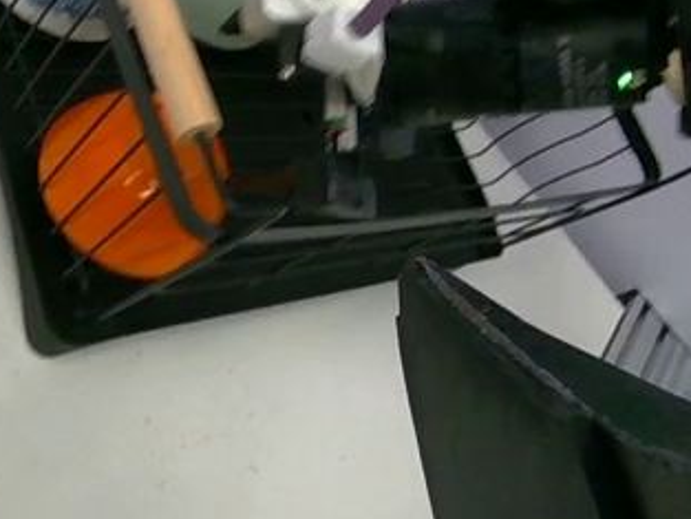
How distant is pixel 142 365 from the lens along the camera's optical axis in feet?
1.759

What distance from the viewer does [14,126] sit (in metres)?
0.486

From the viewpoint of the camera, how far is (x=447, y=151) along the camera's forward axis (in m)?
0.756

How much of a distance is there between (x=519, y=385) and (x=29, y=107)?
0.461m

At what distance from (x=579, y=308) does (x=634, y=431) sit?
0.811 metres

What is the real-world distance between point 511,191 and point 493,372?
79.7 centimetres

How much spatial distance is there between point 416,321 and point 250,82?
52.7 centimetres

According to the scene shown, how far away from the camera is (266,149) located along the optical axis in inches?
24.79

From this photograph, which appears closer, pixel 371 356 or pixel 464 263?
pixel 371 356

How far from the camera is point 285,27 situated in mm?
298

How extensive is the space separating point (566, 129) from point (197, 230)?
60.3 cm

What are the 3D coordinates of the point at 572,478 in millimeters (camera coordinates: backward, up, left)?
(-84, -19, -20)

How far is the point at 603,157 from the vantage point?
883 millimetres

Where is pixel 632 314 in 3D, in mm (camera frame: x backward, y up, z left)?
(-919, -52, -281)

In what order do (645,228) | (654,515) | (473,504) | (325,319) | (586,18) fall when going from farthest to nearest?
1. (645,228)
2. (325,319)
3. (586,18)
4. (473,504)
5. (654,515)

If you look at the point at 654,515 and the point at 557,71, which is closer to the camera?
the point at 654,515

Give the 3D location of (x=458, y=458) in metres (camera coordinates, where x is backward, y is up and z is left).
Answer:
(-0.121, -0.026, -0.014)

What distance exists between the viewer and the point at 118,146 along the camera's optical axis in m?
0.453

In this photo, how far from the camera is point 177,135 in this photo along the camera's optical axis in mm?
323

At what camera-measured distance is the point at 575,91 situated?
357mm

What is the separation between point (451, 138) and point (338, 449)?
29.3 centimetres

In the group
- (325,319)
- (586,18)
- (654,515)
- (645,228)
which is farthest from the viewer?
(645,228)

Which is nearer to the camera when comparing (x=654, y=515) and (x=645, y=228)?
(x=654, y=515)
